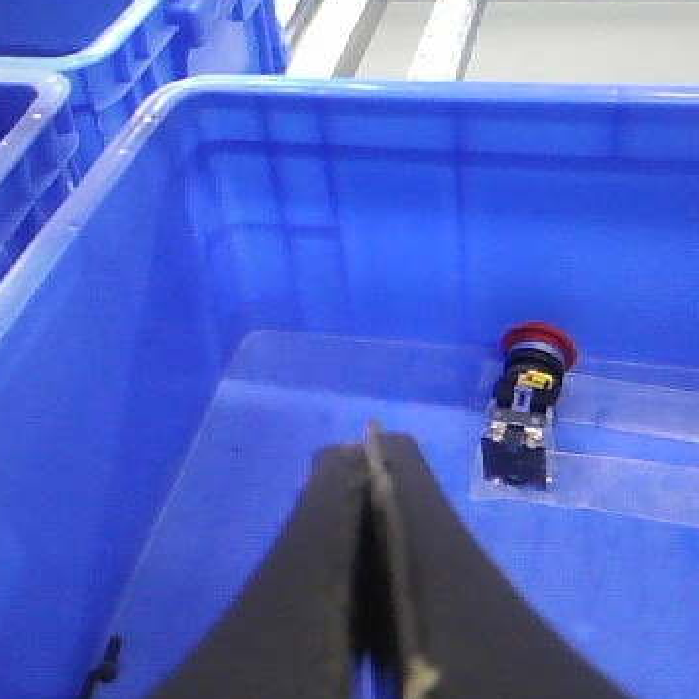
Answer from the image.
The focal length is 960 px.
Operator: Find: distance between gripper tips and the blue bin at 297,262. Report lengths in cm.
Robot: 40.0cm
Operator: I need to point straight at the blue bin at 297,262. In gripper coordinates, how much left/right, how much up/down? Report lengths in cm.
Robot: 3.4cm left, 11.7cm down
